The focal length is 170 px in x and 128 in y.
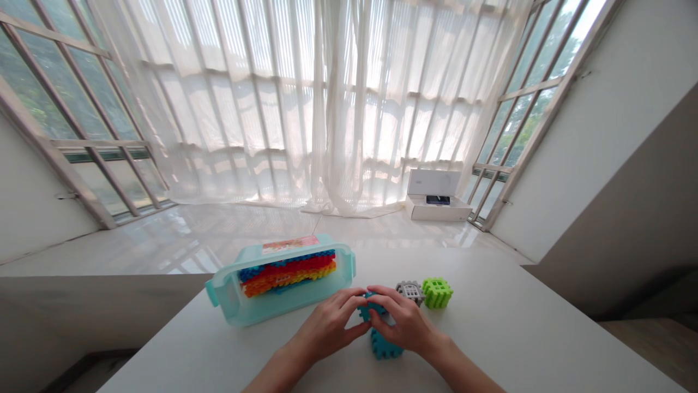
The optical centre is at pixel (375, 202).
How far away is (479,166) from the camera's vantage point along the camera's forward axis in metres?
1.03

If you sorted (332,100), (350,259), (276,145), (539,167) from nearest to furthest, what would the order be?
1. (350,259)
2. (539,167)
3. (332,100)
4. (276,145)

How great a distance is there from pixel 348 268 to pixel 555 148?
90.7cm

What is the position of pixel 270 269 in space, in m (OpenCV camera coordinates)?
(-0.235, 0.199, 0.384)

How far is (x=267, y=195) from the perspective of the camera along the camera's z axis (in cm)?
110.8

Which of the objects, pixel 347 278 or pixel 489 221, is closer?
pixel 347 278

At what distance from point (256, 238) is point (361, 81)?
4.728 ft

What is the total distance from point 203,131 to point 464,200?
1556mm

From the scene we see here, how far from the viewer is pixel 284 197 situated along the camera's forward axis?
3.629 feet

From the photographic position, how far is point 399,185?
114.1 centimetres

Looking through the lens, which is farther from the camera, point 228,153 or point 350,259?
point 228,153

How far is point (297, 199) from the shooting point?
1099 millimetres

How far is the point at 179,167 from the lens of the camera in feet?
3.10

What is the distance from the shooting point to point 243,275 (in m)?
0.37

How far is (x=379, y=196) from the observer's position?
3.924ft

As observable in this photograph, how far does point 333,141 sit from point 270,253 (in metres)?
0.76

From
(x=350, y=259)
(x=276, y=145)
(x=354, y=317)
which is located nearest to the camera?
(x=354, y=317)

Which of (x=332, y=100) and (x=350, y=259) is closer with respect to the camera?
(x=350, y=259)

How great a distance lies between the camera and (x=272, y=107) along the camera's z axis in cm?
84.2

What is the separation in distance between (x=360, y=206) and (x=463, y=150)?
79.8cm

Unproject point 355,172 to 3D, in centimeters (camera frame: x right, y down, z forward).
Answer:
(-11.1, -21.5, 95.2)

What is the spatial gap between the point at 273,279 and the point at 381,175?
0.87 metres

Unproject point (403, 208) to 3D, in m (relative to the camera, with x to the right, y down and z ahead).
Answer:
(0.200, 0.064, 1.214)
